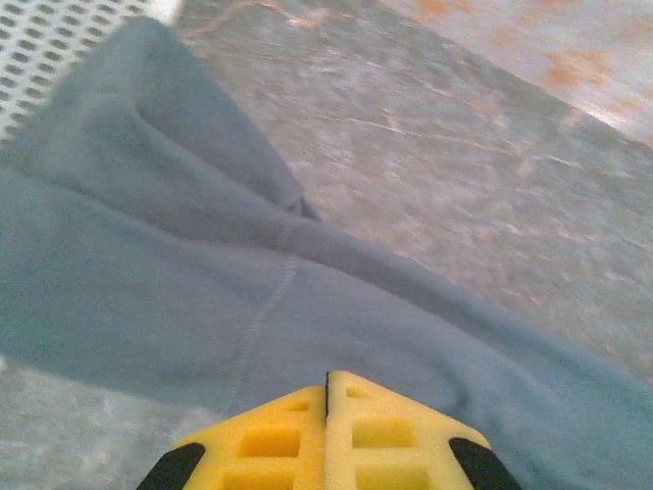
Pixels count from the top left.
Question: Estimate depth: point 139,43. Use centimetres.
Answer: 27.8 cm

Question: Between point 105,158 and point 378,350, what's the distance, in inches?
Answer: 9.1 in

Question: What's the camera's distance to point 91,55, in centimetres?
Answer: 27.3 cm

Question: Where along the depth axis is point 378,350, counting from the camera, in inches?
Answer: 11.6 in

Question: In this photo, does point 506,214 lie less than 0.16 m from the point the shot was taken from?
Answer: no

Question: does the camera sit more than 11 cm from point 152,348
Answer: yes

